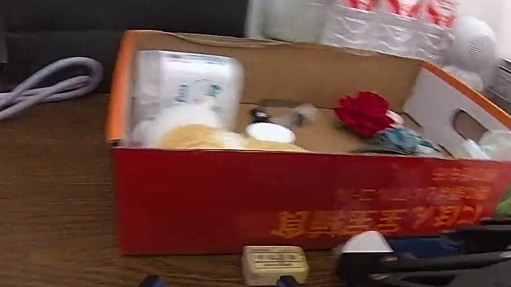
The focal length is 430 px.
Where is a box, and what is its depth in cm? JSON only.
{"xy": [177, 200], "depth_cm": 21.1}
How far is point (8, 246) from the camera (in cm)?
22.3
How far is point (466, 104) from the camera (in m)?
0.369
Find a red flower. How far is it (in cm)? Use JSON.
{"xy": [361, 112], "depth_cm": 38.4}
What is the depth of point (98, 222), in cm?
25.1
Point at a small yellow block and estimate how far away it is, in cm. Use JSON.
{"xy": [262, 262], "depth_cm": 22.3}
